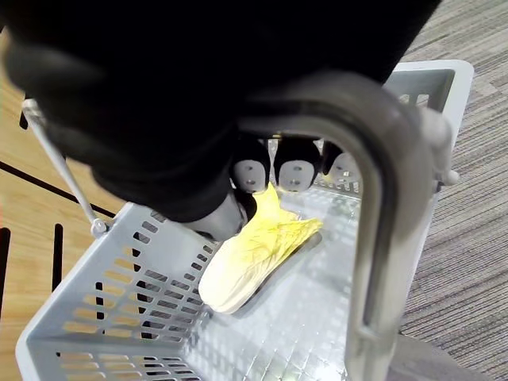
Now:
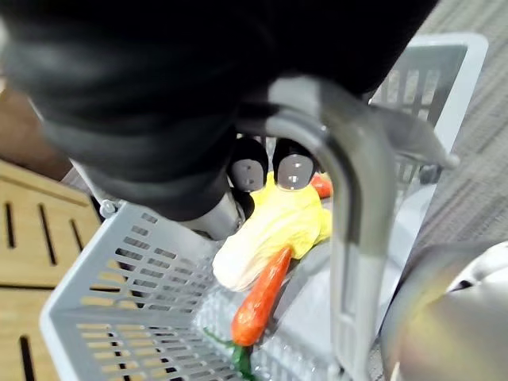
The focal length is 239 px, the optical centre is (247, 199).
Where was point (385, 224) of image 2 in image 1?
moved
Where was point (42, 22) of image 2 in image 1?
on the gripper
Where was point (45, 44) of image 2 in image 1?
on the gripper
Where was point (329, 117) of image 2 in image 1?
moved
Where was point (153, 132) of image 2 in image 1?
on the gripper
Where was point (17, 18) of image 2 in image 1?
on the gripper
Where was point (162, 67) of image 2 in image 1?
on the gripper
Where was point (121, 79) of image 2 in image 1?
on the gripper
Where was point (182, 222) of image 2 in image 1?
on the gripper
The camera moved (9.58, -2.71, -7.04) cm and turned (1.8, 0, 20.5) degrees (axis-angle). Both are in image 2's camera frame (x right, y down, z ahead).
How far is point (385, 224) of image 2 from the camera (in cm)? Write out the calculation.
Same point in image 1: it moved, so can't triangulate
Depth ≈ 7.2 cm
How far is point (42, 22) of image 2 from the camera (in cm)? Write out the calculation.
Same point in image 1: it moves with the camera, so can't triangulate
Depth ≈ 3.8 cm
